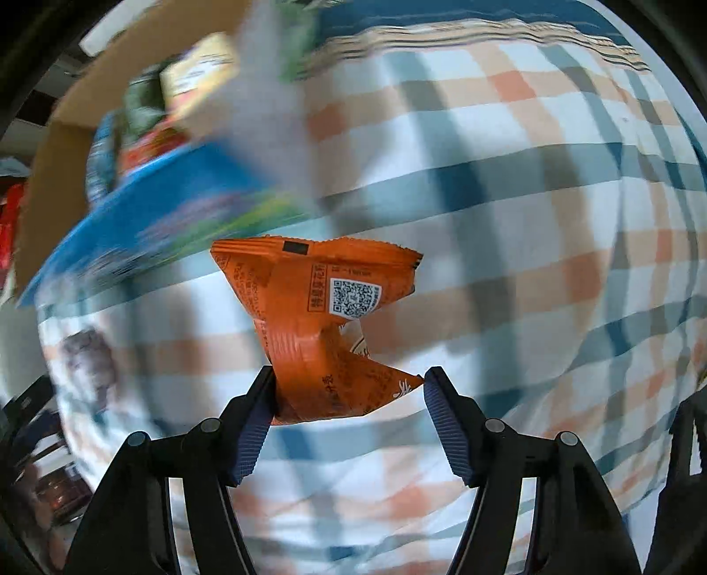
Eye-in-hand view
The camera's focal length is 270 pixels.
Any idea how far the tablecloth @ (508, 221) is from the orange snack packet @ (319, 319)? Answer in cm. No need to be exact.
Roughly 14 cm in a straight line.
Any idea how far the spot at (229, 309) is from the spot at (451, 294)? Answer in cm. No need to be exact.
Roughly 15 cm in a straight line.
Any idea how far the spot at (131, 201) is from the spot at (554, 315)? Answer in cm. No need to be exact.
Roughly 25 cm in a straight line.
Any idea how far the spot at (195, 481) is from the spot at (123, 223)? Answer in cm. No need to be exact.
Roughly 12 cm in a straight line.
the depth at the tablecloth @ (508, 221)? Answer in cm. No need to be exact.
Approximately 15 cm.
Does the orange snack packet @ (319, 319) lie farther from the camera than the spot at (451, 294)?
no
